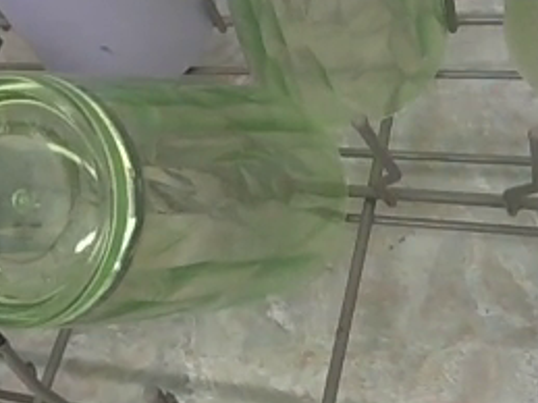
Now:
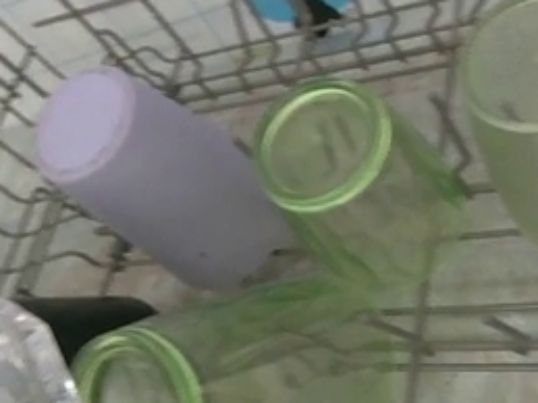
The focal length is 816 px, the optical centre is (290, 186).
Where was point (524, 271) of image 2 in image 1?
[495, 129]
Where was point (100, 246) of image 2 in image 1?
out of view
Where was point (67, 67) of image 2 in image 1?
out of view
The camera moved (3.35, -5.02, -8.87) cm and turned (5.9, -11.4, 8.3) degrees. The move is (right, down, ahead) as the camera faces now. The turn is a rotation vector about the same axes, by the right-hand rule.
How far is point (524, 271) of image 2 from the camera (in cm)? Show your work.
Match in image 1: (495, 129)
Lens distortion: small
Corrected for the turn = (495, 129) rotated by (-5.9, 11.4, -8.3) degrees = (672, 169)
Shift in x = 672 − 524 = 148 px
Pixels from centre = 672 − 290 = 382 px
Depth = (focal length × move right − pixels from centre × move ahead) ÷ shift = (816 × 3.35 − 382 × (-8.87)) ÷ 148 = (2733.6 − (-3388.34)) ÷ 148 = 6121.94 ÷ 148 = 41.4 cm
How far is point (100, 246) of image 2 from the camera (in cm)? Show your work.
Match in image 1: out of view, so can't triangulate
Depth by eye ≈ 57.5 cm
